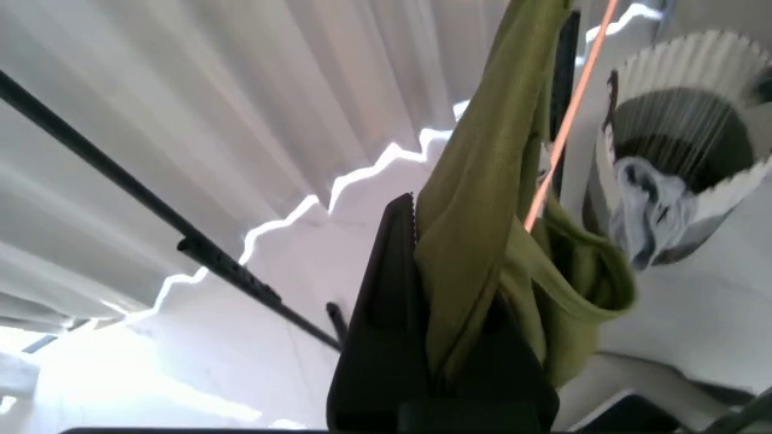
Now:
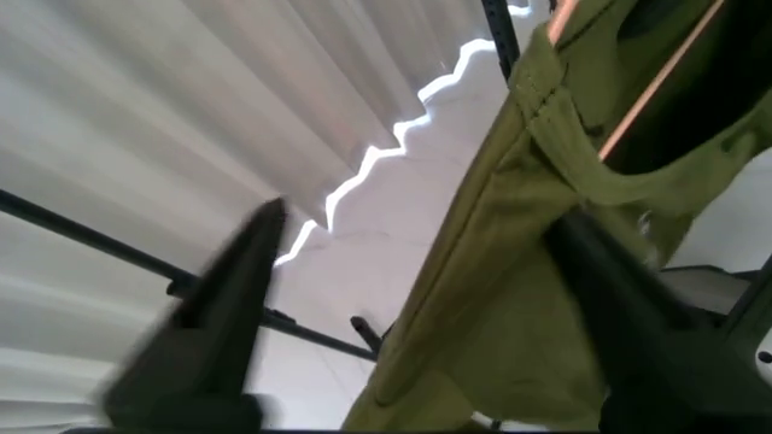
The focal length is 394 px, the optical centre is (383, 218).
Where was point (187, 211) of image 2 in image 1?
[200, 154]
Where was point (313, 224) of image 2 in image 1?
[314, 200]
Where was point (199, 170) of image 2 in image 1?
[225, 119]
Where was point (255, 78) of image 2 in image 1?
[306, 48]
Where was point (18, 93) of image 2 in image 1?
out of view
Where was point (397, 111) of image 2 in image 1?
[429, 118]
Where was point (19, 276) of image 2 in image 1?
[20, 171]
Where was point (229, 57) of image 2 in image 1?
[289, 20]
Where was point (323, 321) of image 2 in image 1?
[302, 301]
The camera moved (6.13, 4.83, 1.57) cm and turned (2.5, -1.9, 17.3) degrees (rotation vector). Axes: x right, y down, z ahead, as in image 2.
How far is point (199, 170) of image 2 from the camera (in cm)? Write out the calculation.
Match in image 1: (225, 119)
Lens distortion: small
Without the rotation = (225, 119) rotated by (-2.5, 1.9, -17.3) degrees = (222, 186)
Disparity in x = 222 - 199 = 23 px
Pixels from centre = 222 - 383 = -161 px
Depth = (focal length * move right - pixels from centre * move ahead) / disparity = (394 * 6.13 - (-161) * 1.57) / 23 = (2415.22 - (-252.77)) / 23 = 2667.99 / 23 = 116.0 cm
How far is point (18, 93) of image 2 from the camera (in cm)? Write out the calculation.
Match in image 1: out of view, so can't triangulate
Depth by eye ≈ 85.0 cm
